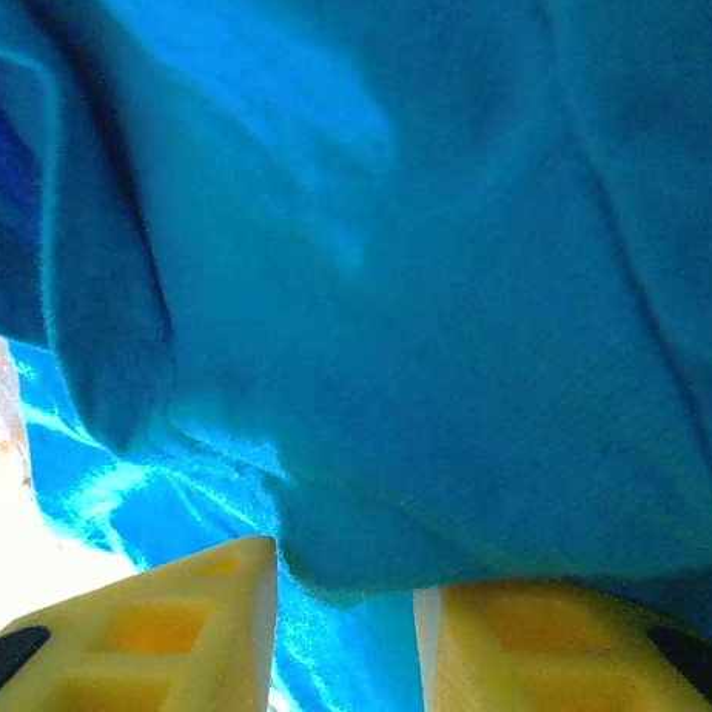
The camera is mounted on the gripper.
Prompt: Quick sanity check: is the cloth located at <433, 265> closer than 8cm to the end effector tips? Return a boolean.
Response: True

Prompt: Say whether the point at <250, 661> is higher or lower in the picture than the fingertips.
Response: Lower

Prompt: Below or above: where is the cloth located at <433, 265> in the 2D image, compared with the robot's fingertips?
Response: Above

